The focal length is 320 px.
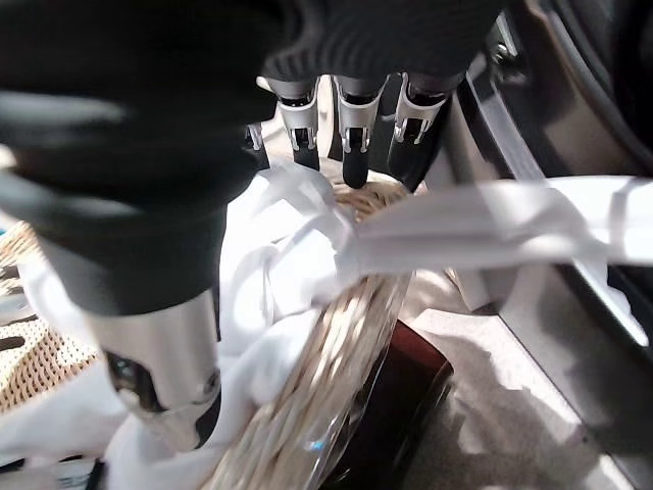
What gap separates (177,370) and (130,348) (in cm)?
1.2

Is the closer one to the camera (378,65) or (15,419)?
(378,65)

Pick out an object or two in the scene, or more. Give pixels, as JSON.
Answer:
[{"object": "garment", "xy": [274, 256]}]

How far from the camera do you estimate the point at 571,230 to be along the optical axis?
11.9 cm

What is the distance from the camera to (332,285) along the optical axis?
12.1 cm

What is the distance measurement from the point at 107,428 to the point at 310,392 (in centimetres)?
9.1

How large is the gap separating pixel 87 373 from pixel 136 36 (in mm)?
155

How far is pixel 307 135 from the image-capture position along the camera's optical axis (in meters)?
0.146

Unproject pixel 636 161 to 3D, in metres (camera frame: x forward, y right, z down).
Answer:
(0.127, 0.129, -0.039)

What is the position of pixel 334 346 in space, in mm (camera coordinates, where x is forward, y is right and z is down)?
(121, 9, 32)

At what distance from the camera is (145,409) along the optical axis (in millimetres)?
75

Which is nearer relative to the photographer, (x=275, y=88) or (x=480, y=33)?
(x=480, y=33)

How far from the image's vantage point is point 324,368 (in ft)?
0.391

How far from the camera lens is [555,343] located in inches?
7.00

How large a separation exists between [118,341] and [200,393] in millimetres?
25

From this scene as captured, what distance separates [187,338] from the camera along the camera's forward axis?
7.1 cm

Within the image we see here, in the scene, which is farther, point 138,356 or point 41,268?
point 41,268

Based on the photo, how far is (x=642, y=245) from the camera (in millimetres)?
115
